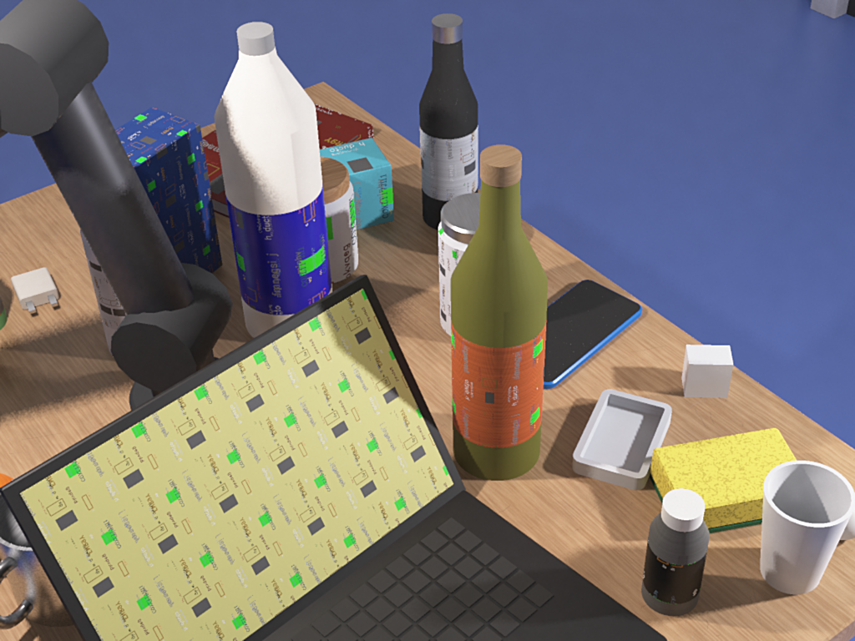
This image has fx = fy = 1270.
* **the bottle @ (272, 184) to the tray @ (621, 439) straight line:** 376 millimeters
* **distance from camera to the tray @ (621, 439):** 1109 millimeters
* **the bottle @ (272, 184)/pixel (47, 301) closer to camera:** the bottle @ (272, 184)
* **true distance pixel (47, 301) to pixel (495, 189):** 568 millimeters
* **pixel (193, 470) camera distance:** 920 millimeters
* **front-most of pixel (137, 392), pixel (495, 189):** pixel (495, 189)
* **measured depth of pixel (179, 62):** 3562 millimeters
